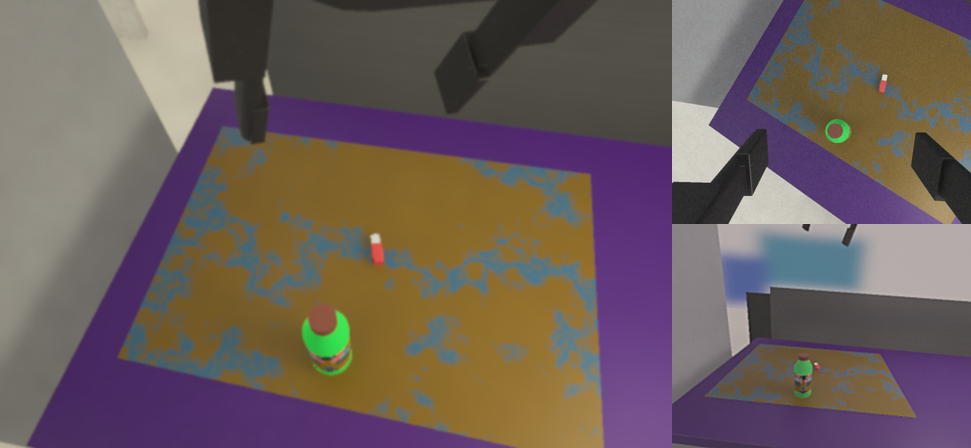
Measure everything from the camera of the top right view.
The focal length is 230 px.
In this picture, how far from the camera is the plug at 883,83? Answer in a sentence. I'd say 0.548 meters.
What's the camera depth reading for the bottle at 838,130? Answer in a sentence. The depth is 0.447 meters.
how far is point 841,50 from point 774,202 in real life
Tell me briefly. 1.144 meters or so.
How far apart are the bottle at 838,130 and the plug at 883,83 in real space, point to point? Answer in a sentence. That's roughly 0.186 meters.
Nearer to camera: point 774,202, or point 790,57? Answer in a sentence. The nearer one is point 790,57.
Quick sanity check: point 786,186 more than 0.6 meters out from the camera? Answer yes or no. Yes.
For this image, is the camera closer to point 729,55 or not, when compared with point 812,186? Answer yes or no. No.
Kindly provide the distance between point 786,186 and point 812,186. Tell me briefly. About 0.898 meters apart.
